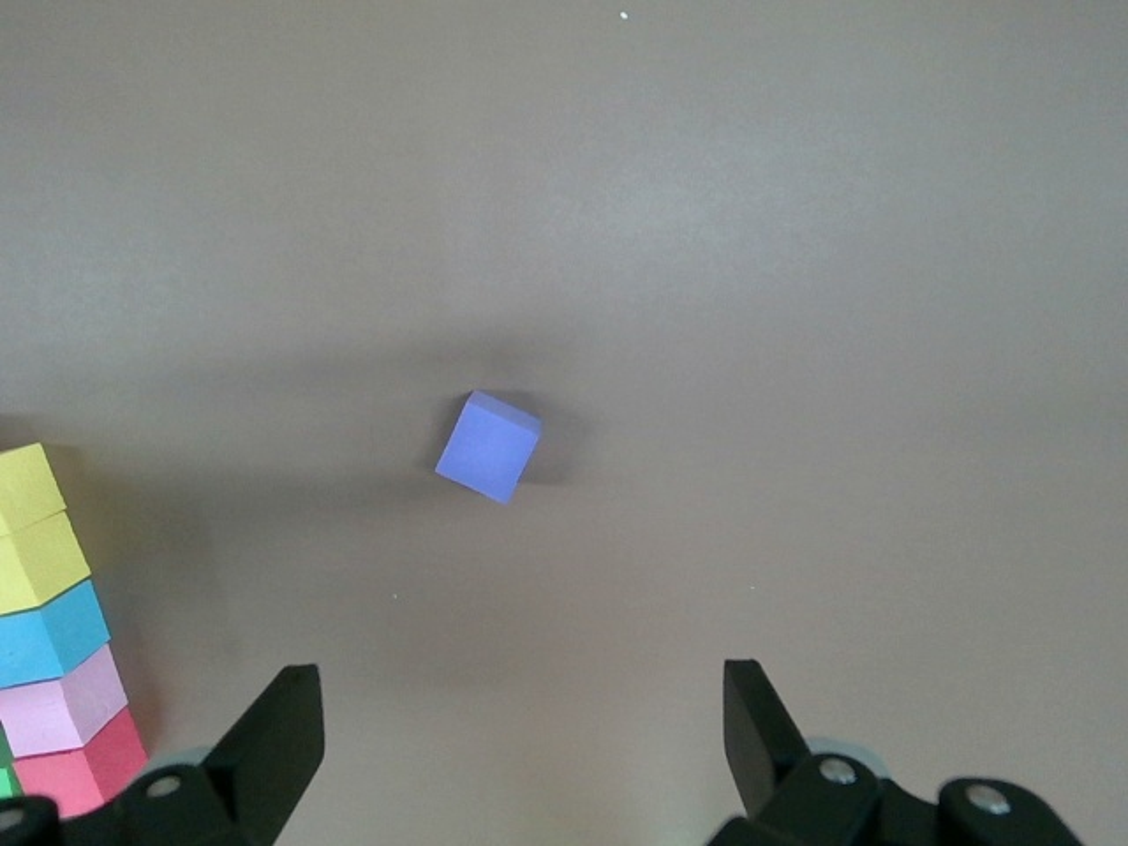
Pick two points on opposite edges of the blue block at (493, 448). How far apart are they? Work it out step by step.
Actual span ≈ 5.7 cm
Opposite edges: (455, 430), (525, 463)
Span in the image = √((525 − 455)² + (463 − 430)²) = 77 px
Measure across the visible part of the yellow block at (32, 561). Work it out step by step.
Actual span ≈ 5.9 cm
Opposite edges: (20, 531), (48, 600)
Span in the image = √((48 − 20)² + (600 − 531)²) = 74 px
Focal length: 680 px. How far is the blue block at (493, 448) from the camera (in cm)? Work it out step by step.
Depth = focal length × actual span ÷ span in the image = 680 × 5.7 ÷ 77 = 50.3 cm
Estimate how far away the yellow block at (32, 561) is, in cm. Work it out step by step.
Depth = focal length × actual span ÷ span in the image = 680 × 5.9 ÷ 74 = 54.2 cm
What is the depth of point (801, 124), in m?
0.511
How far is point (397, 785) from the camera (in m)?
0.637
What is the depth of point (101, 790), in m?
0.568
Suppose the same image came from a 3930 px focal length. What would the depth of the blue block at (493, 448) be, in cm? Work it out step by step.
Depth = focal length × actual span ÷ span in the image = 3930 × 5.7 ÷ 77 = 290.9 cm
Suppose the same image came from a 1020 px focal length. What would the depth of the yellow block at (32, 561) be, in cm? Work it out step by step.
Depth = focal length × actual span ÷ span in the image = 1020 × 5.9 ÷ 74 = 81.3 cm
